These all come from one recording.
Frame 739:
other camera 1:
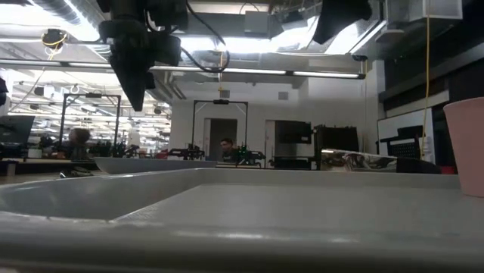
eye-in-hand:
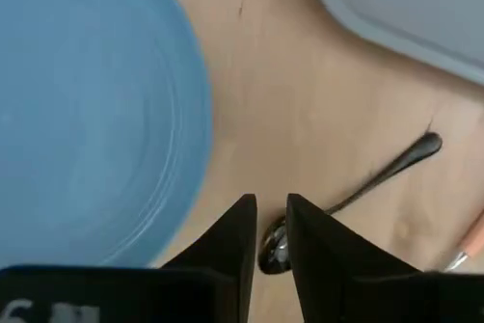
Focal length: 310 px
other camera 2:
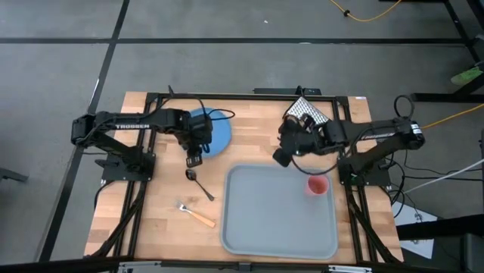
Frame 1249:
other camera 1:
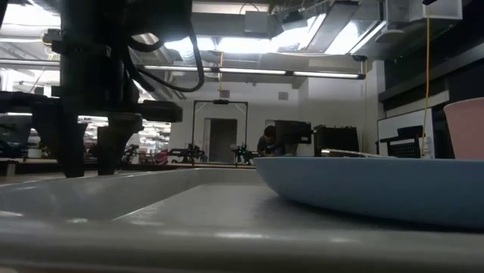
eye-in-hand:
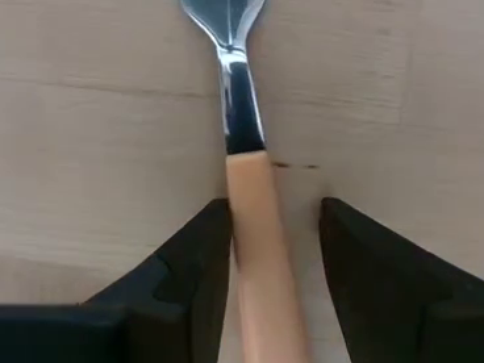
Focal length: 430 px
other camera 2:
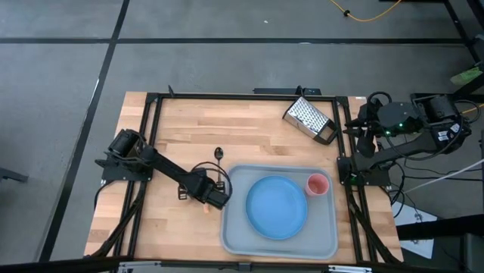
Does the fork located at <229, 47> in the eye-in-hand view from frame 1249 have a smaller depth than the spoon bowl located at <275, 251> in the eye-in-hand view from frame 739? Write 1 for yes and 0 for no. 1
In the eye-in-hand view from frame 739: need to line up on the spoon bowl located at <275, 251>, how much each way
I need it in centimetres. 1.4 centimeters right / 9.0 centimeters down
